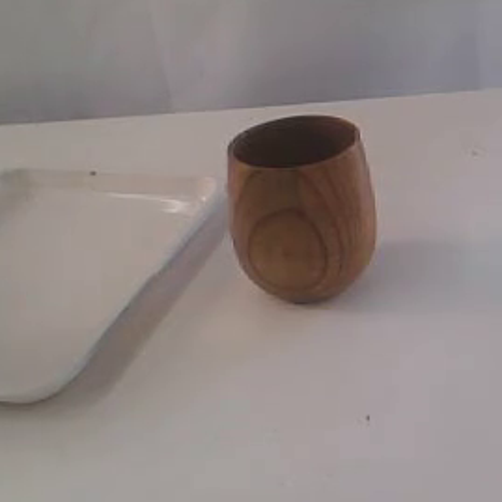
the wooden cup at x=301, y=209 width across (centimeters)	7.4
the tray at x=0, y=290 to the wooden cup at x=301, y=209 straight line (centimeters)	20.0
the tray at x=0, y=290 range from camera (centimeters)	53.8
